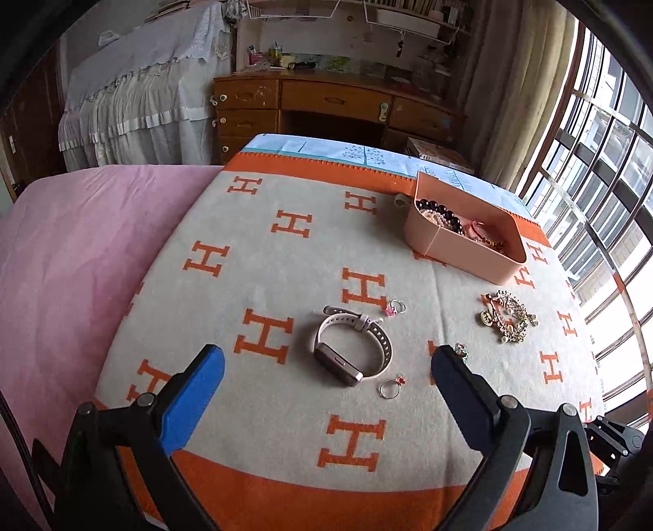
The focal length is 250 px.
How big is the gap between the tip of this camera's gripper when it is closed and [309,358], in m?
0.077

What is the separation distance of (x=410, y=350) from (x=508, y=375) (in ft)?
0.403

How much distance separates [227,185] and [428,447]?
0.405m

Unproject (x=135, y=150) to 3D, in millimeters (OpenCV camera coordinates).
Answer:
(-1087, -727, 990)

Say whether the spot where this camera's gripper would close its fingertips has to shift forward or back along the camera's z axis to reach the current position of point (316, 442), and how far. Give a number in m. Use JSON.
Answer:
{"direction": "forward", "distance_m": 0.027}

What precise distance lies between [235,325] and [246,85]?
114.2cm

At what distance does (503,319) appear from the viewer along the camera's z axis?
0.241m

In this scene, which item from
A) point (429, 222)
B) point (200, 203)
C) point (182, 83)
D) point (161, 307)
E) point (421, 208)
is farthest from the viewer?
point (182, 83)

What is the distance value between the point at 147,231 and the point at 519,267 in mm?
655

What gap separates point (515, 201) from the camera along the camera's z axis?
1.493ft

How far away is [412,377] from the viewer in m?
0.196

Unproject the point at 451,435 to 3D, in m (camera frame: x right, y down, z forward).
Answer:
(0.108, 0.135, 0.163)

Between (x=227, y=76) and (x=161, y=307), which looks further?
(x=227, y=76)

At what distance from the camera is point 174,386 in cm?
7.2

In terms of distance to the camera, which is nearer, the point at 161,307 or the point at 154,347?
the point at 154,347

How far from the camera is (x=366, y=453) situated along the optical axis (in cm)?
15.5

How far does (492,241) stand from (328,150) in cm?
34.0

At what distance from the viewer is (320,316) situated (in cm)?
22.5

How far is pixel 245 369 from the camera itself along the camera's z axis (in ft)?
0.613

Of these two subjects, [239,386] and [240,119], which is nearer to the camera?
[239,386]

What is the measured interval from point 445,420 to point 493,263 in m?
0.191

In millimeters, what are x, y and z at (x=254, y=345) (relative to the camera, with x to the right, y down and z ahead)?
(-60, 58, 201)

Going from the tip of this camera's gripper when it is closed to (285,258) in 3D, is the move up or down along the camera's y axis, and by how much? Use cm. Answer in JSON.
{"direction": "up", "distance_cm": 5.4}

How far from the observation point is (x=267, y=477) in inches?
5.34

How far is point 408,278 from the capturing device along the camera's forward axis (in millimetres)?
264

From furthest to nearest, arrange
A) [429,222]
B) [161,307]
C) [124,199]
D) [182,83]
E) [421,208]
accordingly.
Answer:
[182,83], [124,199], [421,208], [429,222], [161,307]

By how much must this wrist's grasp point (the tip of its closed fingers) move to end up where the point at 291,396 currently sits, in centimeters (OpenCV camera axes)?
(-2.6, 5.8, 4.8)
